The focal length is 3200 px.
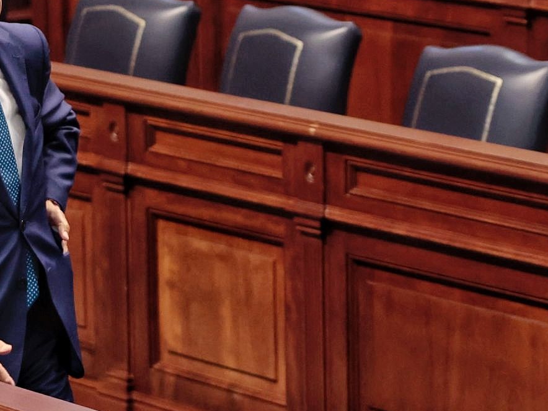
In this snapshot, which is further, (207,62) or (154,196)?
(207,62)

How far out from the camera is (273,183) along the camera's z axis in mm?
6759

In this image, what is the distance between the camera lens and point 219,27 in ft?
32.6

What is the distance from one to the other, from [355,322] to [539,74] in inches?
29.2

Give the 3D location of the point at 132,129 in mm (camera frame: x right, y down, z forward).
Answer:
(-320, -171, 7205)

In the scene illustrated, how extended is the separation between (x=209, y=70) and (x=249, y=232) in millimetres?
3055

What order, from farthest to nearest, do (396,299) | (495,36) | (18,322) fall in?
1. (495,36)
2. (396,299)
3. (18,322)

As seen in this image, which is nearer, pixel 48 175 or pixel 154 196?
pixel 48 175

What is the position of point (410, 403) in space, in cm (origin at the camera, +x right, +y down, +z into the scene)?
(27, 40, 642)

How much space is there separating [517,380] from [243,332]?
0.93m

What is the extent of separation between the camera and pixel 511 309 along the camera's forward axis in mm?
6107

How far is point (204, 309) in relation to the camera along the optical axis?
698cm

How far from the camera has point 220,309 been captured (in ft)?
22.7

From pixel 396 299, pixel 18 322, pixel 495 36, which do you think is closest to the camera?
pixel 18 322

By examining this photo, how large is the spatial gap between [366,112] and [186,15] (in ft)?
4.01

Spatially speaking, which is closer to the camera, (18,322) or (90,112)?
(18,322)

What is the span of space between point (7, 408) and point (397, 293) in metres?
2.29

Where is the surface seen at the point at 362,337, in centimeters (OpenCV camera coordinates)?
(18, 27, 652)

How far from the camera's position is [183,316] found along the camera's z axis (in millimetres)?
7053

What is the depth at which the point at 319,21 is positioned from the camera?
25.5 ft

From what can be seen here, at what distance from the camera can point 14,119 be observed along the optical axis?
5.17 metres

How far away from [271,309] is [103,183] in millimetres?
670

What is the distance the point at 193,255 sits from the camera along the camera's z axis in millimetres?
7024
